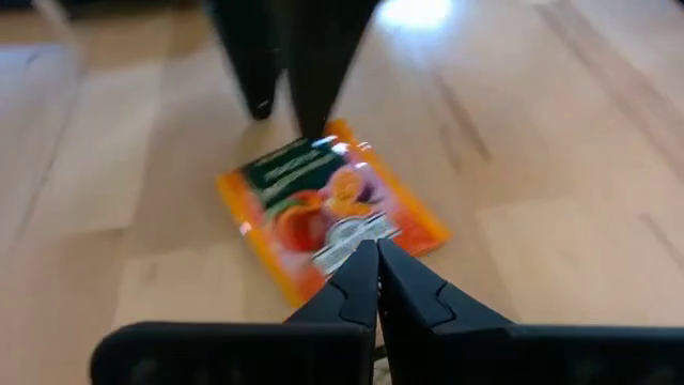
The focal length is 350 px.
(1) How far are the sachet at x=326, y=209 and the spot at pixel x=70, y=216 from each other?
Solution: 11.1 cm
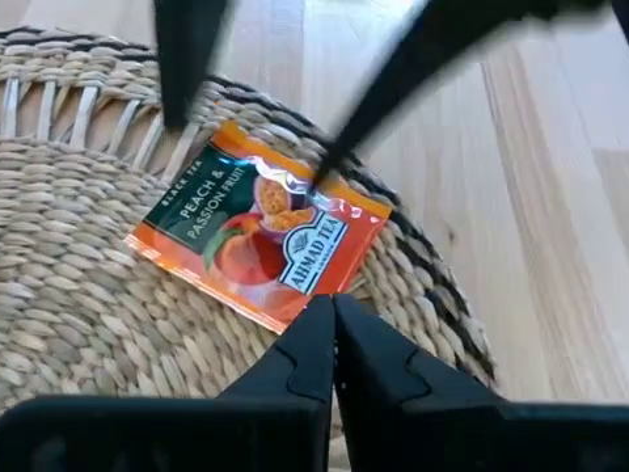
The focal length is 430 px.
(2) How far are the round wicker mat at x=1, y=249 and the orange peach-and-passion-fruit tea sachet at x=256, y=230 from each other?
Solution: 9.5 cm
